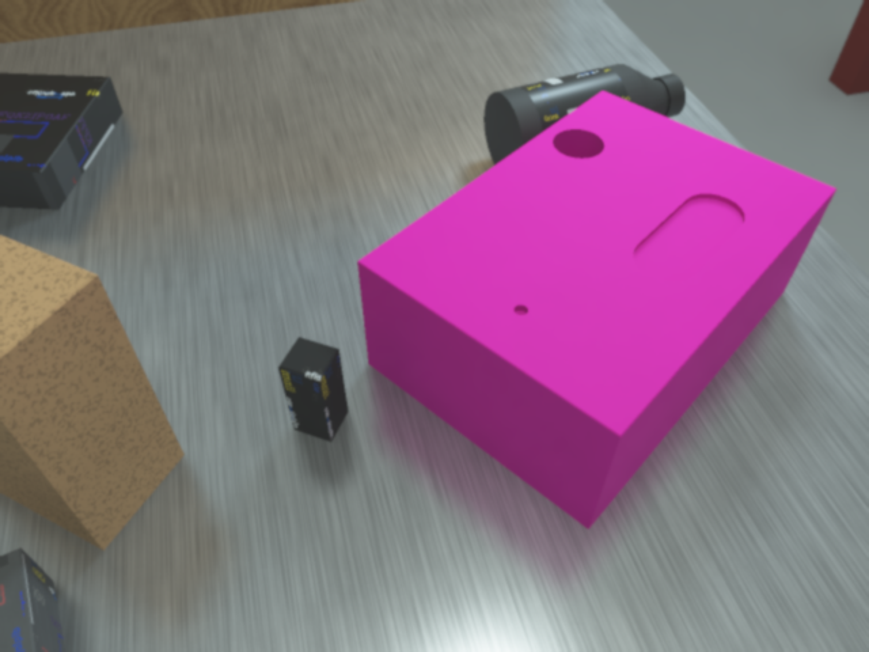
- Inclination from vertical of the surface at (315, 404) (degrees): 0
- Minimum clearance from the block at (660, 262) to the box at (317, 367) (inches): 1.1
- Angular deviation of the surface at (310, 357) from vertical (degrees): 90
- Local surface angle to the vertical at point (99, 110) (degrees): 0
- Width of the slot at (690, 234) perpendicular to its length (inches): 1.2
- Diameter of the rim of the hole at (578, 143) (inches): 1.1
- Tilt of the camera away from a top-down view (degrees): 42
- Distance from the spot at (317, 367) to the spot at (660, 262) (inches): 6.6
